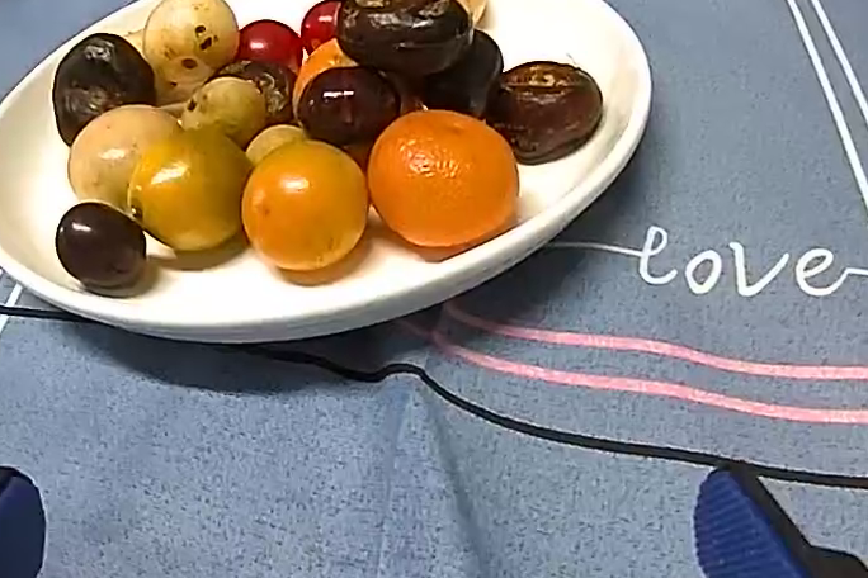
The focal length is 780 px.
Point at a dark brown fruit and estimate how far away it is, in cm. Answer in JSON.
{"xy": [543, 105], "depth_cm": 25.5}
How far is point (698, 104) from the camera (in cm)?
28.2
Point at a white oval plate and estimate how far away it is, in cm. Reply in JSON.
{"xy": [543, 19], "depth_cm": 31.9}
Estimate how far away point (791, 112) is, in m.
0.268
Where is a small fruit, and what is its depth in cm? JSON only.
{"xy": [303, 197], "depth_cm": 22.0}
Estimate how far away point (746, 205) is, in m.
0.238
